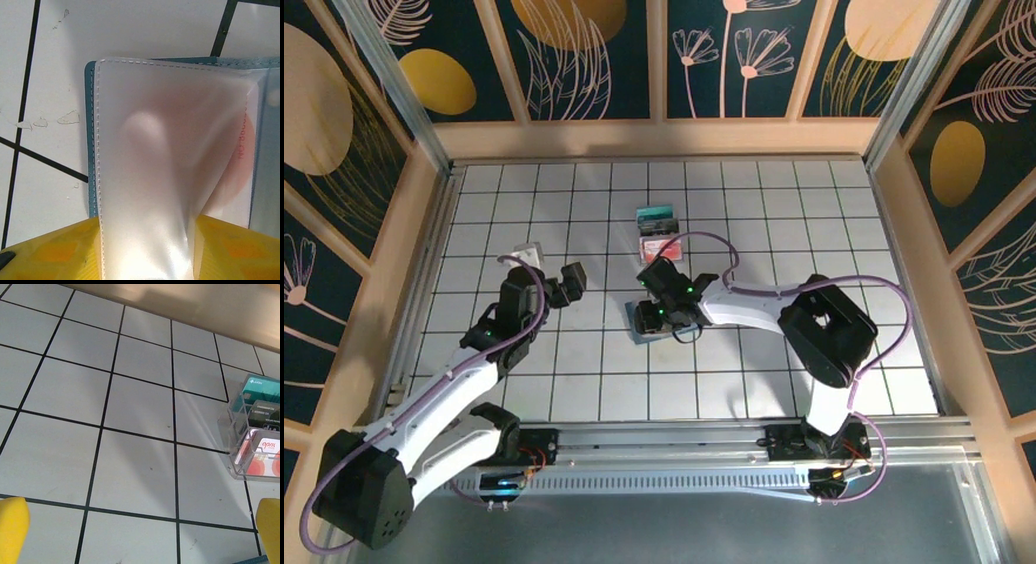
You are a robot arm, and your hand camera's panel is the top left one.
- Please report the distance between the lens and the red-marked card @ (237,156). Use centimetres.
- 9.2 cm, roughly.
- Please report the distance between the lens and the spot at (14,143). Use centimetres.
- 14.5 cm, roughly.
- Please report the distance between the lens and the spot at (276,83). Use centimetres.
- 8.8 cm, roughly.
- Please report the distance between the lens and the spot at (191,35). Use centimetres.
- 9.8 cm, roughly.
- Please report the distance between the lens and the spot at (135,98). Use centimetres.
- 9.5 cm, roughly.
